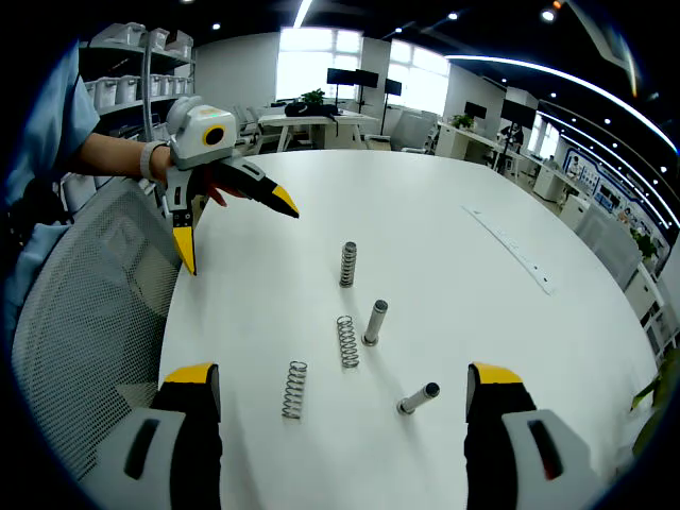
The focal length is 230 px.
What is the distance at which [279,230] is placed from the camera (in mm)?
348

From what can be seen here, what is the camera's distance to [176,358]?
17.2cm

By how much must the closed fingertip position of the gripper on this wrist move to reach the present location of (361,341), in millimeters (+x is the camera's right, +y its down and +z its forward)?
(14, 18, 92)

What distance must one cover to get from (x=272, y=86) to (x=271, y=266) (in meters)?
4.464

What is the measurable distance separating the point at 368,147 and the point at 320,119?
1.845 feet

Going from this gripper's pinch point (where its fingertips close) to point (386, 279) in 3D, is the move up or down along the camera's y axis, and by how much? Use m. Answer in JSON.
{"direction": "up", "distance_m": 0.040}

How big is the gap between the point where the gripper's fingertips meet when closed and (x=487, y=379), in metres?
0.078

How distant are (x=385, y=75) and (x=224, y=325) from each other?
196.73 inches

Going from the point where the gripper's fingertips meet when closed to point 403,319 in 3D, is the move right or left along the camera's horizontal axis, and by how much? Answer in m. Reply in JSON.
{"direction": "right", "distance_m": 0.062}

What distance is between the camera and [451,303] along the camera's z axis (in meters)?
0.261

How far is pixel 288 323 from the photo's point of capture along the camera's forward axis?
0.743ft

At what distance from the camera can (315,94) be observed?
2315 mm

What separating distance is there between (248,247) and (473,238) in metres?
0.397

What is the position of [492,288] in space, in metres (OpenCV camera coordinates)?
(0.224, 0.039, 0.285)

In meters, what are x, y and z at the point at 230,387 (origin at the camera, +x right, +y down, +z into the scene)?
(-0.106, 0.115, 0.165)

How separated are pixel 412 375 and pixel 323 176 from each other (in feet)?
1.585

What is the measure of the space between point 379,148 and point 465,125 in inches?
94.24

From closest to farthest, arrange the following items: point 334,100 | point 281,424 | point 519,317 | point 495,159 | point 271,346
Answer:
point 281,424 < point 271,346 < point 519,317 < point 495,159 < point 334,100

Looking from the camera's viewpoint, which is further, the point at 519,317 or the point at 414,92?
the point at 414,92

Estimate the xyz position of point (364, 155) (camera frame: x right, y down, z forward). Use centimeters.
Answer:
(7.1, -36.9, 70.9)

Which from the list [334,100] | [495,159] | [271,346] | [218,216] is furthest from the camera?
[334,100]

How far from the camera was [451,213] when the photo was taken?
1.461 ft

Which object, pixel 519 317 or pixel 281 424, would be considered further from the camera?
pixel 519 317

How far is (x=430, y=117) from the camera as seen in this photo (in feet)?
7.118

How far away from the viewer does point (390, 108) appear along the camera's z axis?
3830 millimetres

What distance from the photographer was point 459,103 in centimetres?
382.4

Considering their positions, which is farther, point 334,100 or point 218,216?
point 334,100
